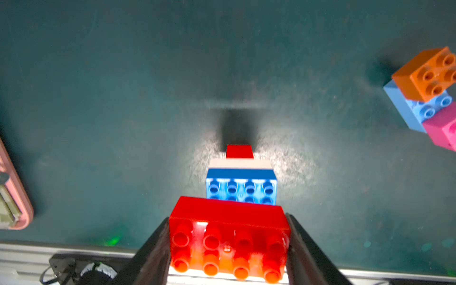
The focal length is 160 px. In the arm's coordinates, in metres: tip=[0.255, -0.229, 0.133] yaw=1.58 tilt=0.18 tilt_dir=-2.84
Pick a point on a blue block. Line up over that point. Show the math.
Blue block: pixel (240, 182)
Where the gripper would land: (226, 229)
Offset right in the image ≈ 0.009 m
Offset up in the image ≈ 0.004 m
Image right, in the arm's axes = (cos(yaw), sin(yaw)) = (cos(1.58), sin(1.58)) = (-0.009, 1.000)
Image up, in the arm's axes = (-sin(yaw), cos(yaw)) = (-1.000, -0.009)
Move = offset right × image right + offset up × image up = 0.009 × (-0.009, 1.000) + 0.004 × (-1.000, -0.009) = (-0.004, 0.009) m
New position = tip + move = (0.255, -0.229) + (-0.004, 0.009) = (0.251, -0.220) m
Length of the move = √((-0.004)² + 0.009²) = 0.010 m
Lined up before the move (within 0.02 m)? 0.010 < 0.02, so yes
